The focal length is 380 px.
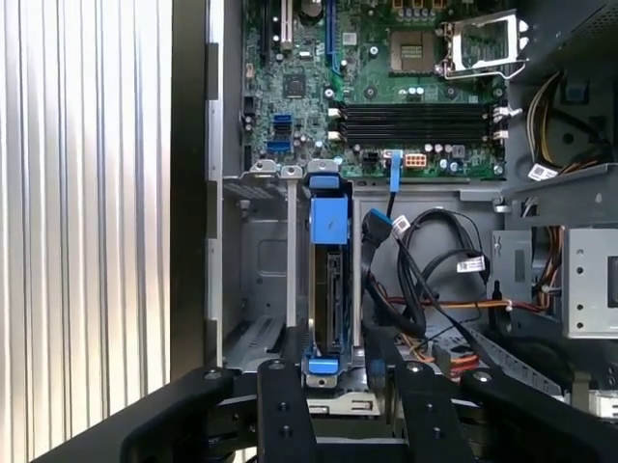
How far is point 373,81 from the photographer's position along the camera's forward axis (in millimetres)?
361

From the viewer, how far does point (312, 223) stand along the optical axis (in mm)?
219

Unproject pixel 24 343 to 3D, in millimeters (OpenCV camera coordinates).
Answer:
(-299, 113, 395)

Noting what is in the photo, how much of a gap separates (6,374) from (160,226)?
0.23 m

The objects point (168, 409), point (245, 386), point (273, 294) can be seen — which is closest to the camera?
point (168, 409)

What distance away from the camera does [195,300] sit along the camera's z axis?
0.685 feet

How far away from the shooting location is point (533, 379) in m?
0.25

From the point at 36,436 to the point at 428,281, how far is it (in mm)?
436

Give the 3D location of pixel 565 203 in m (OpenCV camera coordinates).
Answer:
(0.181, -0.023, 0.268)

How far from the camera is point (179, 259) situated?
0.682 ft

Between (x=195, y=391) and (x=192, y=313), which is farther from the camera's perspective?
(x=192, y=313)

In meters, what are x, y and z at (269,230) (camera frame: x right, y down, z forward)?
(-0.039, -0.006, 0.377)

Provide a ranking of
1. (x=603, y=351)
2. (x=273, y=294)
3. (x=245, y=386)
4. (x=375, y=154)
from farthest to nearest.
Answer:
(x=273, y=294) > (x=375, y=154) > (x=603, y=351) > (x=245, y=386)

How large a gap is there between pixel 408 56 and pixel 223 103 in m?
0.22

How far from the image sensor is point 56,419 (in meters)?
0.39

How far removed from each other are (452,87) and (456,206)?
113 mm

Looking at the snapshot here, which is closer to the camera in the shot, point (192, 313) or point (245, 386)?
point (245, 386)

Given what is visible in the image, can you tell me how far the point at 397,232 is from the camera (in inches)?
13.23

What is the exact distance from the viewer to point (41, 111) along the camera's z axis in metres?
0.39

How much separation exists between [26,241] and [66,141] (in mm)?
114

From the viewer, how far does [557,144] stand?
365mm

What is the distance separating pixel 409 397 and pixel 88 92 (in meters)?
0.43

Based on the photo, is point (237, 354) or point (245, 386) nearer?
point (245, 386)
